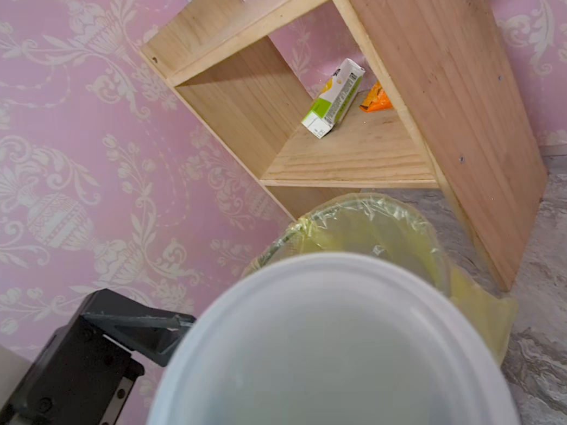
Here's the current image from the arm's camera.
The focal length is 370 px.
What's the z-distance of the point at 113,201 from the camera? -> about 71.8 centimetres
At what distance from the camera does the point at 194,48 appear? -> about 60.6 centimetres
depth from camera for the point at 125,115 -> about 72.4 centimetres
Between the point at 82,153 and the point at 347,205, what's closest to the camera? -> the point at 347,205
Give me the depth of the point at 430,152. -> about 34.9 centimetres
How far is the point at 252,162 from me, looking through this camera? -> about 67.8 centimetres
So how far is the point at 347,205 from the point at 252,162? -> about 35.3 centimetres
